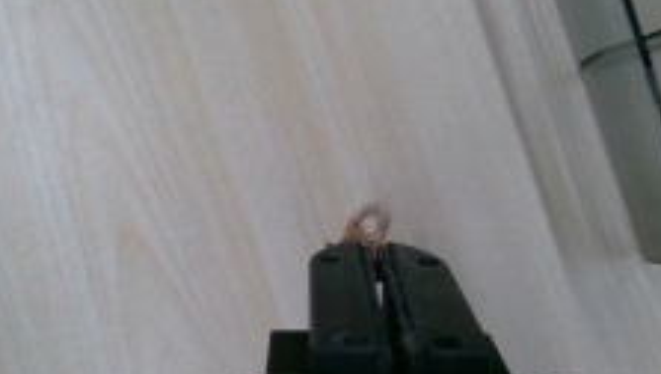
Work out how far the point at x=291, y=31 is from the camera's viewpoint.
8.0 in.
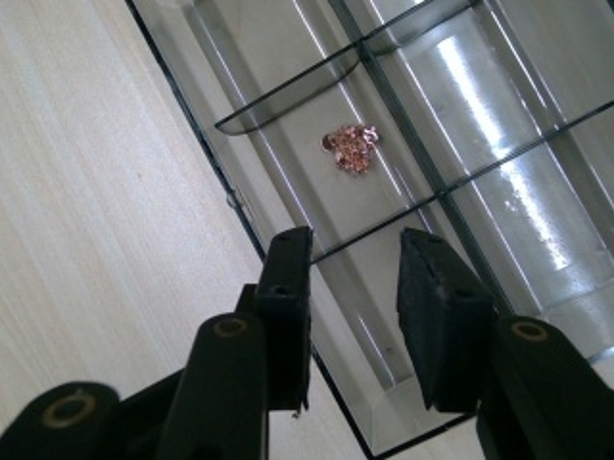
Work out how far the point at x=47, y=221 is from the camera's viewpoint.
7.4 in.
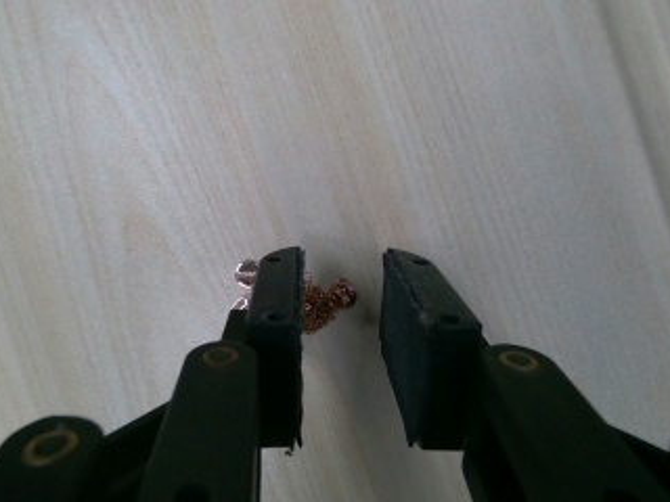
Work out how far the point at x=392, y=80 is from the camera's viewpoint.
4.5 in.
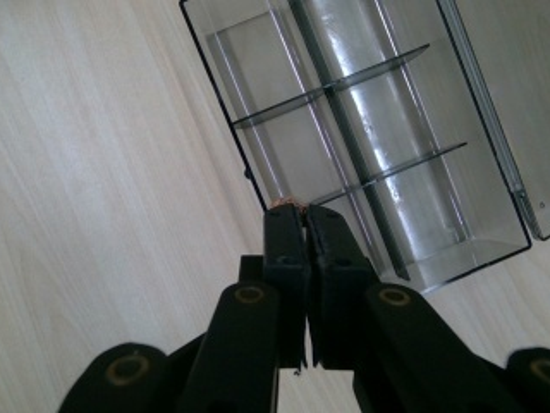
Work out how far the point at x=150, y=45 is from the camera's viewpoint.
8.8 in.
